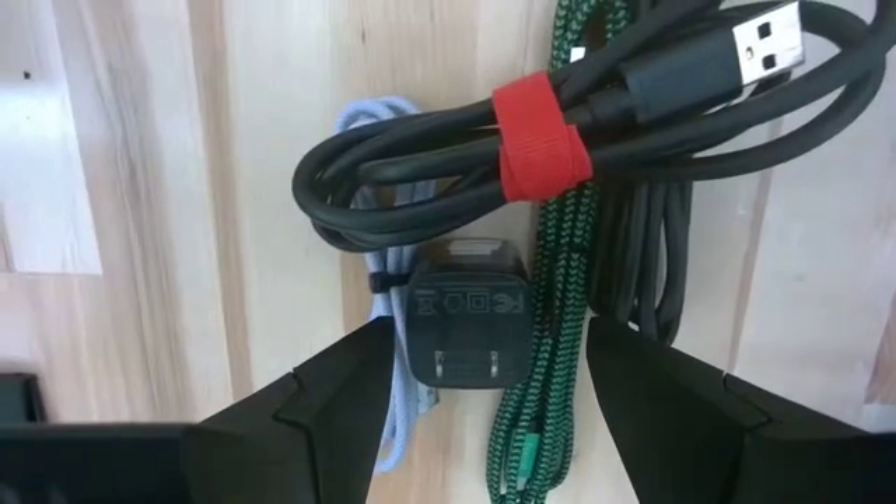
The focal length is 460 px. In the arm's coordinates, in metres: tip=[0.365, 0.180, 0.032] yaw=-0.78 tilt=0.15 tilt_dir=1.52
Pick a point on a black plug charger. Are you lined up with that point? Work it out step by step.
Black plug charger: at (468, 287)
Going straight down, the gripper lands at: (493, 333)
Offset right in the picture: about -0.007 m
Offset up in the picture: about 0.011 m
Picture right, in the arm's axes = (cos(yaw), sin(yaw)) = (cos(-0.78), sin(-0.78)) = (0.711, -0.703)
Picture up, in the arm's axes = (-sin(yaw), cos(yaw)) = (0.703, 0.711)
Move = offset right * picture right + offset up * picture up = -0.007 * (0.711, -0.703) + 0.011 * (0.703, 0.711) = (0.003, 0.013) m
New position = tip + move = (0.365, 0.180) + (0.003, 0.013) = (0.368, 0.193) m
Length of the move = sqrt(0.003^2 + 0.013^2) = 0.013 m
Lined up (within 0.02 m)? 0.013 < 0.02, so yes
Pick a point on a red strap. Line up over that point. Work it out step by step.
Red strap: at (546, 161)
Going straight down, the gripper lands at: (493, 333)
Offset right in the picture: about 0.009 m
Offset up in the picture: about 0.040 m
Picture right, in the arm's axes = (cos(yaw), sin(yaw)) = (cos(-0.78), sin(-0.78)) = (0.711, -0.703)
Picture up, in the arm's axes = (-sin(yaw), cos(yaw)) = (0.703, 0.711)
Move = offset right * picture right + offset up * picture up = 0.009 * (0.711, -0.703) + 0.040 * (0.703, 0.711) = (0.035, 0.022) m
New position = tip + move = (0.365, 0.180) + (0.035, 0.022) = (0.400, 0.202) m
Length of the move = sqrt(0.035^2 + 0.022^2) = 0.041 m
Lined up before the move (within 0.02 m)? 0.041 >= 0.02, so no
